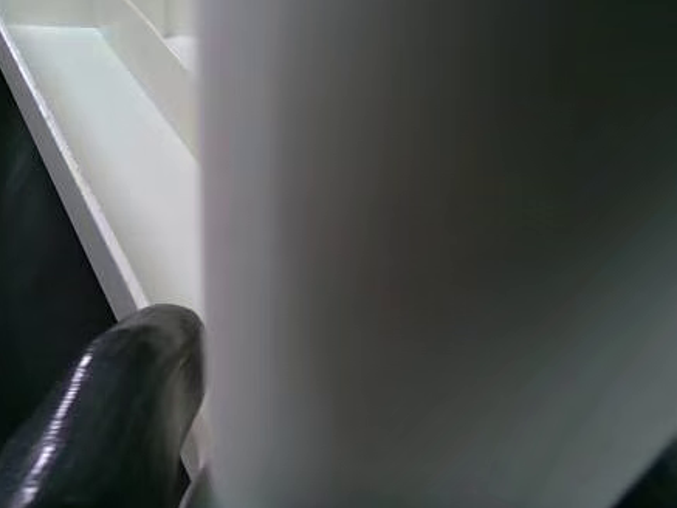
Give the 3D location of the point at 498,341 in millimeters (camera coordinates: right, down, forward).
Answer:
(14, 8, 59)

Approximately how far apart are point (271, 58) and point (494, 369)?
3.5 cm

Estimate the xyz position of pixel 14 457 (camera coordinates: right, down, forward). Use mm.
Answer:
(-31, 20, 57)

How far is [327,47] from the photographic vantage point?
0.161 feet

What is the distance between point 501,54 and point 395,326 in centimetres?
2.5

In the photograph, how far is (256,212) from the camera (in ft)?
0.214

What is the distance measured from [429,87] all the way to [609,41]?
0.013 metres

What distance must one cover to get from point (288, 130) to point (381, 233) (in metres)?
0.012

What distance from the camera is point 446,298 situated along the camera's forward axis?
5.7 centimetres

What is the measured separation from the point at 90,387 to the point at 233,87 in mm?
35

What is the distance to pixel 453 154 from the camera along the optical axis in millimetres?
52

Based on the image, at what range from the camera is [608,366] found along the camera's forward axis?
63 mm

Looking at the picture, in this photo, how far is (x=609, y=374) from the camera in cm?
6.4

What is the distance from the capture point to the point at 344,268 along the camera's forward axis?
0.059 m

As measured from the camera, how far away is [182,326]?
8.1 cm

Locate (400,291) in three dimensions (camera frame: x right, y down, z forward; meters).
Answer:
(0.005, 0.003, 0.058)

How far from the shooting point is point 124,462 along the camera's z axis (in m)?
0.060

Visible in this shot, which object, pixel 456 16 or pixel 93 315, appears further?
pixel 93 315

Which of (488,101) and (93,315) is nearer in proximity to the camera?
(488,101)

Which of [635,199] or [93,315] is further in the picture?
[93,315]
